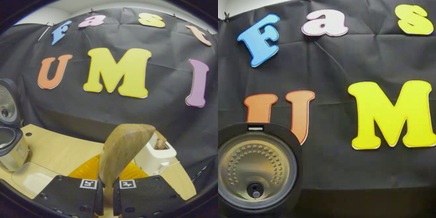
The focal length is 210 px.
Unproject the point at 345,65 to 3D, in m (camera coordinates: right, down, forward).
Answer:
(0.075, -0.202, 0.825)

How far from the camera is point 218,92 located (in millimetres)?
873

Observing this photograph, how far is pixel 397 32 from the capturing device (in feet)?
2.697

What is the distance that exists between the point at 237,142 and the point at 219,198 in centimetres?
13.9

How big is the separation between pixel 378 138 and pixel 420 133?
0.514 ft

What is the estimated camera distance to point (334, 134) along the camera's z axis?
75.2 centimetres

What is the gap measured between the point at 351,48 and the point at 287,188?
67.8 cm

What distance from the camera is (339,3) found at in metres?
0.953

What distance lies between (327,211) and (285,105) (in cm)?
49.4

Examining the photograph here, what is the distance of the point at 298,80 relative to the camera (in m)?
0.861

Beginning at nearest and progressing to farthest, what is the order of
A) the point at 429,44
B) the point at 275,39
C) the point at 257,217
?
the point at 257,217
the point at 429,44
the point at 275,39

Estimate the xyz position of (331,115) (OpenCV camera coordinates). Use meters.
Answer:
(0.016, 0.029, 0.778)

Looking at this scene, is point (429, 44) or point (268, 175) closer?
point (268, 175)

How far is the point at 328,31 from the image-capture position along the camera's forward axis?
90.3 centimetres

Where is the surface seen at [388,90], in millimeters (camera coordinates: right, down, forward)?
(227, -83, 751)

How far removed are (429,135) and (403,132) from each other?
0.326 ft

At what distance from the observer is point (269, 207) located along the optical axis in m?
0.384

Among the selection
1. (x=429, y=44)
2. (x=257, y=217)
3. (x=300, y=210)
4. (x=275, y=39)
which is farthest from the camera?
(x=275, y=39)

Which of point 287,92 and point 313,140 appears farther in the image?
point 287,92

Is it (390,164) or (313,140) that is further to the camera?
(313,140)

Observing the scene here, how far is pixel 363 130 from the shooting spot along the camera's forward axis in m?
0.733

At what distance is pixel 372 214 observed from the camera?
2.162ft

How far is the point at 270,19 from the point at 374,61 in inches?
24.20
